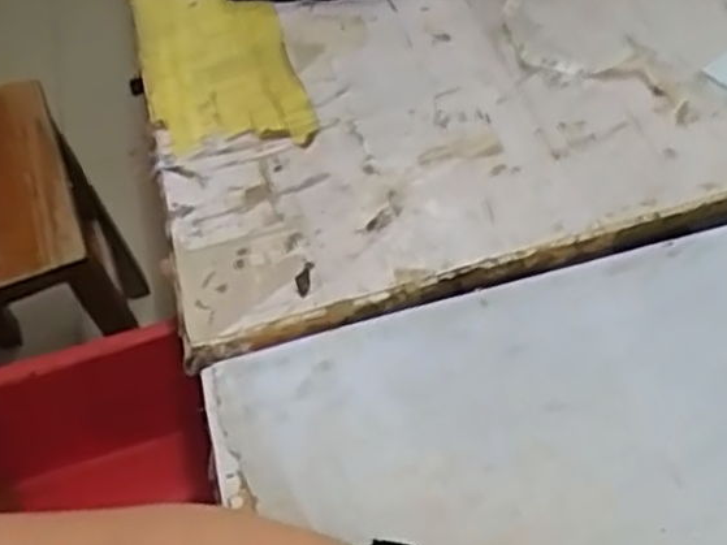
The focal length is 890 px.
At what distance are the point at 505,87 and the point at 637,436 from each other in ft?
0.829

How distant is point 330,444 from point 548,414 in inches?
4.09

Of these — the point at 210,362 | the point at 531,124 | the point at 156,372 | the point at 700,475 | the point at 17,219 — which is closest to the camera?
the point at 700,475

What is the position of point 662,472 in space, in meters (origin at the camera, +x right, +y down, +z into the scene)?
(0.136, 0.092, 0.395)

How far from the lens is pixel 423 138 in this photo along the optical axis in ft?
1.793

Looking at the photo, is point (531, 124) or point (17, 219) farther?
point (17, 219)

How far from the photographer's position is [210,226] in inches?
20.65

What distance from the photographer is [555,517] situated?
39.4 centimetres

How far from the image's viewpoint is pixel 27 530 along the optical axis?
0.344 meters

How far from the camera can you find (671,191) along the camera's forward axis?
19.45 inches

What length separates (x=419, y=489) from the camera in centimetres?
40.8

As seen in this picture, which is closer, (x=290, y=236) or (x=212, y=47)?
(x=290, y=236)

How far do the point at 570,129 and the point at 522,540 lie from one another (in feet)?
0.846

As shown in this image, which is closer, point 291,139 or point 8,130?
point 291,139

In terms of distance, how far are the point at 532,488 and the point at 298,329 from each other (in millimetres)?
149

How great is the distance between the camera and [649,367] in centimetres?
42.6

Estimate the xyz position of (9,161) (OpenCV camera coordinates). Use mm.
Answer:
(-398, -126, 1055)

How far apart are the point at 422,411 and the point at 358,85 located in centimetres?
24.8

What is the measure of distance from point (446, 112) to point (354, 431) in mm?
221

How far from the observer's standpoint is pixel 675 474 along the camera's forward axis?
39.5 cm

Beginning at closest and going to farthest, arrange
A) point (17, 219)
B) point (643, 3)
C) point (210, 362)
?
point (210, 362) < point (643, 3) < point (17, 219)

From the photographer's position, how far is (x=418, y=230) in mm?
503

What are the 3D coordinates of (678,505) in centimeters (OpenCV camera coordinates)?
(14.1, 10.4, 38.7)
